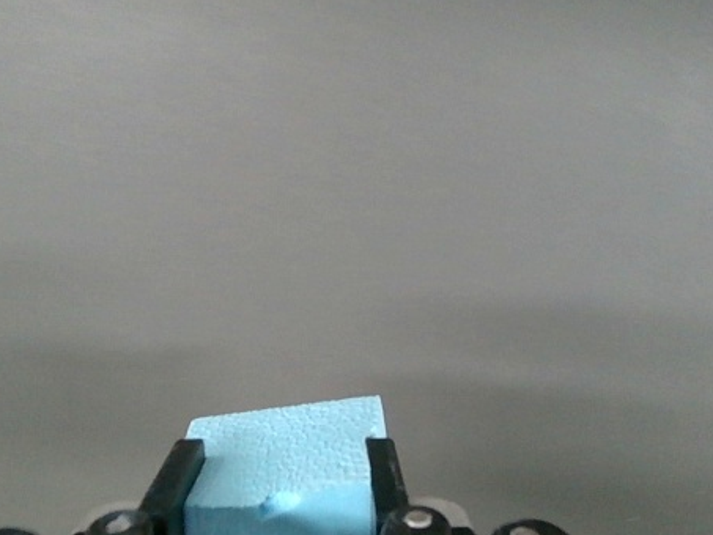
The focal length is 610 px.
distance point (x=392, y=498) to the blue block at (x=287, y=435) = 0.044 m.
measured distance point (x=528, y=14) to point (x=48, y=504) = 0.418 m.
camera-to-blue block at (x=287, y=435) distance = 0.163 m.
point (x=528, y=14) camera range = 0.339 m.
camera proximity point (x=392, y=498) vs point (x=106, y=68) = Point (x=392, y=498).
